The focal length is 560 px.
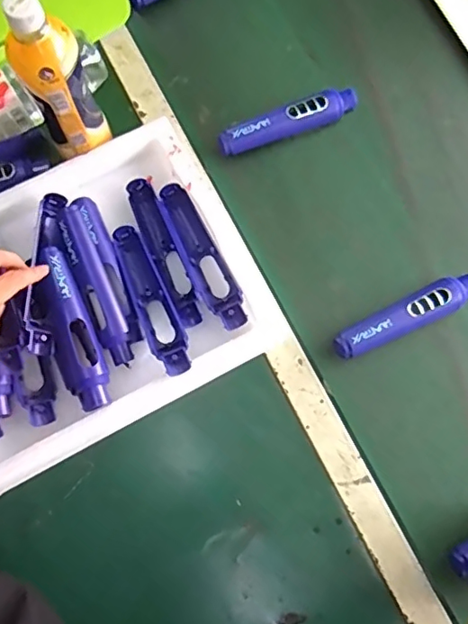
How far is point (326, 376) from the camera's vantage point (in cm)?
61.0

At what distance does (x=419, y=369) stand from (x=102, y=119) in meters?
0.442

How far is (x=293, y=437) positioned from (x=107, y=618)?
26.0cm

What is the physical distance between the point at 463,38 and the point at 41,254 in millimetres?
588

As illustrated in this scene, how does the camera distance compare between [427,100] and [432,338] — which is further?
[427,100]

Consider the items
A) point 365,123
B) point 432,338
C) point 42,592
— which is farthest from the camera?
point 365,123

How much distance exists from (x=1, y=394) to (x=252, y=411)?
25.9 centimetres

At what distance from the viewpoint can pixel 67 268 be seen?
574mm

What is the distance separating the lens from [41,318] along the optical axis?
57.3 centimetres

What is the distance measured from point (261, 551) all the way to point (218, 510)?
0.060 m

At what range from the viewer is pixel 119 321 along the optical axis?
22.75 inches

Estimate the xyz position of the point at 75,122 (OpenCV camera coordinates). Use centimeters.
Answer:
(-16.4, -19.5, 58.1)

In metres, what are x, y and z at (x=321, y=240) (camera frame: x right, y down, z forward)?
(0.101, -0.081, 0.649)

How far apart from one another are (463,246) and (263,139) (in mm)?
263

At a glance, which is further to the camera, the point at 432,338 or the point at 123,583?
the point at 432,338

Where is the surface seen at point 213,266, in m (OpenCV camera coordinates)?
(-0.022, -0.050, 0.612)

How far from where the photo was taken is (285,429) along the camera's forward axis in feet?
1.940

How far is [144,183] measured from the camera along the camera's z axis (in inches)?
24.51

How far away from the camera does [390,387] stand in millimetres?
602

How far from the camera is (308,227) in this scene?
65.7 centimetres

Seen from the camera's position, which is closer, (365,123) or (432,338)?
(432,338)

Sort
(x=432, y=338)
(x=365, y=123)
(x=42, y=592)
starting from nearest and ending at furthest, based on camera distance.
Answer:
(x=42, y=592) < (x=432, y=338) < (x=365, y=123)

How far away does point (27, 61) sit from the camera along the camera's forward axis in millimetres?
501
